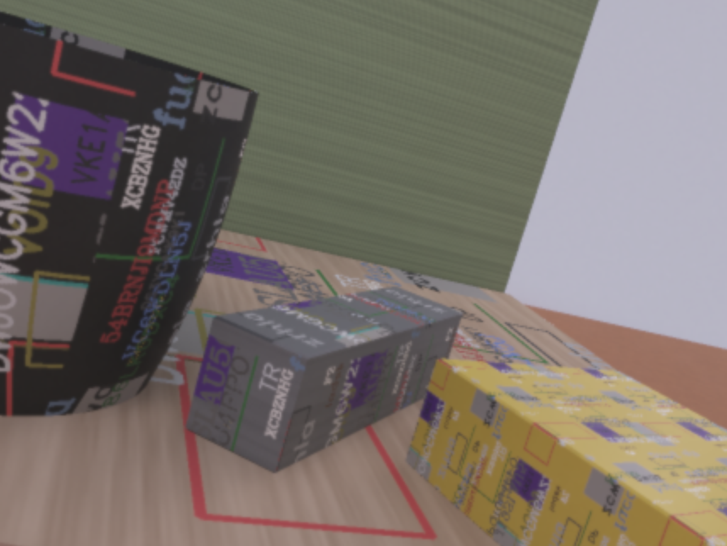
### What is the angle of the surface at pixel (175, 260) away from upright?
5 deg

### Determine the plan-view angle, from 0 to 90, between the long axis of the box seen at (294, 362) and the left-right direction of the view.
62 deg

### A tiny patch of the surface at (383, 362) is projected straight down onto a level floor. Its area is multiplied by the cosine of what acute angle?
90 deg

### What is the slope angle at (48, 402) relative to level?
74 deg

